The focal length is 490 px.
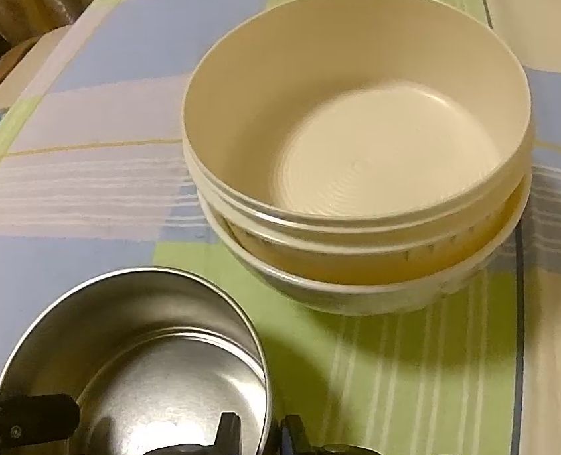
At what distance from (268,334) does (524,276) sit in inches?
4.51

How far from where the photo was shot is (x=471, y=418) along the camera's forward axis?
0.167m

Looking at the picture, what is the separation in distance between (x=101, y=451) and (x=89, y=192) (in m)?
0.171

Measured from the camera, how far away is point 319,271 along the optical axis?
14.4cm

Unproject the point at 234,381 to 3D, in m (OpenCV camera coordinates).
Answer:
(-0.017, 0.056, 0.174)

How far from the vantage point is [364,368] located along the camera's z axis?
0.621 feet

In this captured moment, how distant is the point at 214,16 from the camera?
39.0 centimetres

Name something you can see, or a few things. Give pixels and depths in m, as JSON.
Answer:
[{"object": "steel bowl", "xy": [154, 372], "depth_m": 0.182}]

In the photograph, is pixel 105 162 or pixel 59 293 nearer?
pixel 59 293

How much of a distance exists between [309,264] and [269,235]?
14mm

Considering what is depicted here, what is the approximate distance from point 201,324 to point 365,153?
0.317 feet

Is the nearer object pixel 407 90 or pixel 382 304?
pixel 382 304

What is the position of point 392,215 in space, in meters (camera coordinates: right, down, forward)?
(0.029, -0.004, 0.125)

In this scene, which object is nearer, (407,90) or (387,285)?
(387,285)

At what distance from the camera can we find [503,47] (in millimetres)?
150

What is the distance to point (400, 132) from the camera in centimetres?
20.5

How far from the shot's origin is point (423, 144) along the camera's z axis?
19.9 centimetres

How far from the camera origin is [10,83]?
3.864 feet
